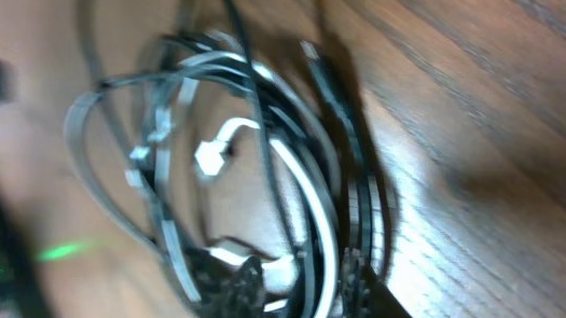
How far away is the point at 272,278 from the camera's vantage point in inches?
6.63

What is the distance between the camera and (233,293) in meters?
0.07

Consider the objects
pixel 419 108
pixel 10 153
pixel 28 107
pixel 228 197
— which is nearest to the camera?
pixel 419 108

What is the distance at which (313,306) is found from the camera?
0.14 metres

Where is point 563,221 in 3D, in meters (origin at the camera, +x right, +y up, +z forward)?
(0.079, -0.018, 0.095)

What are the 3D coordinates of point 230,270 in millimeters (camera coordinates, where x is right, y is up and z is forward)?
(-28, -60, 189)

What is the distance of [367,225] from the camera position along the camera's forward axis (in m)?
0.13

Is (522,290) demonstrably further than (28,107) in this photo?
No

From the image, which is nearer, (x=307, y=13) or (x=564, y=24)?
(x=564, y=24)

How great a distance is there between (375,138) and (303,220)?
41 millimetres

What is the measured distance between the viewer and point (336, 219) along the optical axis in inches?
5.15

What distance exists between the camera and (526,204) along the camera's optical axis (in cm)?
10.0

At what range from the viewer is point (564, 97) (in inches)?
3.62

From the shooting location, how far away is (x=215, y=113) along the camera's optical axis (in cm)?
18.2

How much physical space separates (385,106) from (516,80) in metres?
0.04

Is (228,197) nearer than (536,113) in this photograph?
No

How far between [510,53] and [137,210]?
0.23 meters

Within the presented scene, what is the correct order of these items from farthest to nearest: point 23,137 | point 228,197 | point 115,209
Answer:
1. point 23,137
2. point 115,209
3. point 228,197

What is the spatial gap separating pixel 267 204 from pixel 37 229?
34.7 cm

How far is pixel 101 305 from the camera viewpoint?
30.2 cm

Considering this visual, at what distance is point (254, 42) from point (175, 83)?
59mm

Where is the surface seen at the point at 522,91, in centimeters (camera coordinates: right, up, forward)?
(6.9, 2.0, 9.8)

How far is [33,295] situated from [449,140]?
46.2cm
